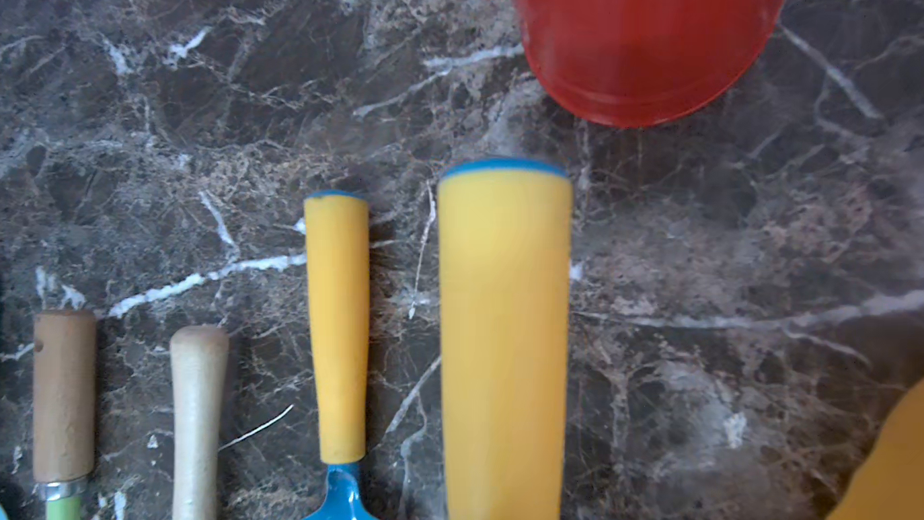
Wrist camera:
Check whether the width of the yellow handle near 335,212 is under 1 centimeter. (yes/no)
No

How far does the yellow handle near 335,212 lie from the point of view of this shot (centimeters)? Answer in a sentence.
The depth is 17.8 centimeters.

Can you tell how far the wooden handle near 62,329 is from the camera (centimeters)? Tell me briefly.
22.2 centimeters from the camera.

